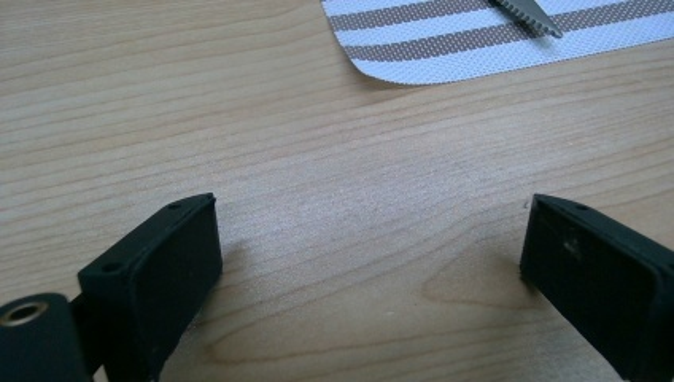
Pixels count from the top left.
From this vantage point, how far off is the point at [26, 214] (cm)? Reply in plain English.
The scene depth at the point at [26, 214] is 10.6 cm.

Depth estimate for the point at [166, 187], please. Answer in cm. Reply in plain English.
By my estimate, the point at [166, 187] is 11.0 cm from the camera.

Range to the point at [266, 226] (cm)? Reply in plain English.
Looking through the camera, the point at [266, 226] is about 10.5 cm away.

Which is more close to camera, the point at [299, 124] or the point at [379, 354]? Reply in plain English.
Between the point at [299, 124] and the point at [379, 354], the one closer to the camera is the point at [379, 354].

